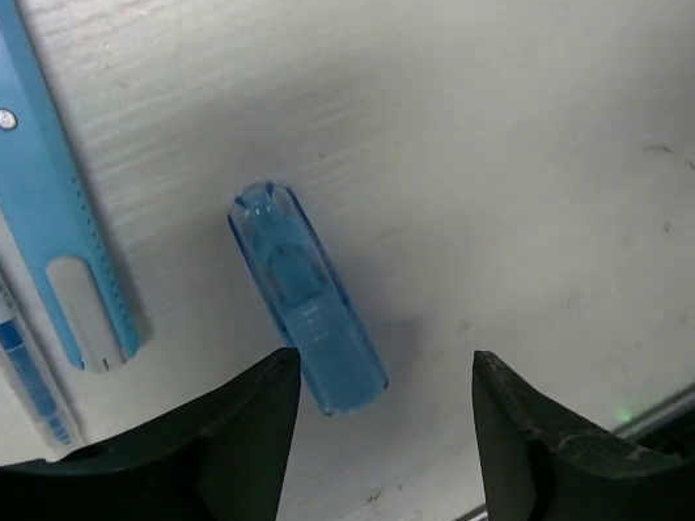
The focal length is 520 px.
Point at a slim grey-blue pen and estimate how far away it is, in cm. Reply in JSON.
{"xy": [26, 371], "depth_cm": 14.6}
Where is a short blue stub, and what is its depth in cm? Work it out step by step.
Location: (305, 299)
Opposite edges: (249, 185), (361, 406)
Apparent size = √((361 - 249)² + (406 - 185)²) = 248 px
Real size ≈ 8.1 cm
Depth = focal length · real size / apparent size = 520 · 8.1 / 248 = 17.0 cm
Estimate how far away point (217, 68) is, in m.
0.13
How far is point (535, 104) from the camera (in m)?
0.17
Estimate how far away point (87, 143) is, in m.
0.13
